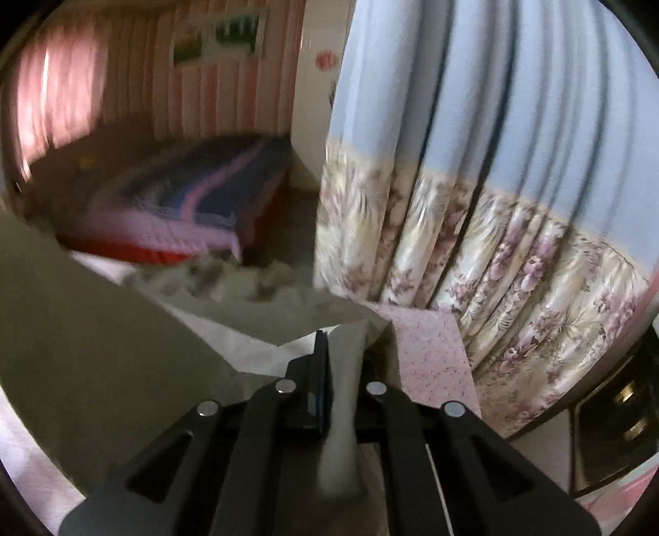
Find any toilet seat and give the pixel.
toilet seat not found
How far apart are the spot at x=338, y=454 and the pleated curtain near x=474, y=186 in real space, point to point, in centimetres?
33.0
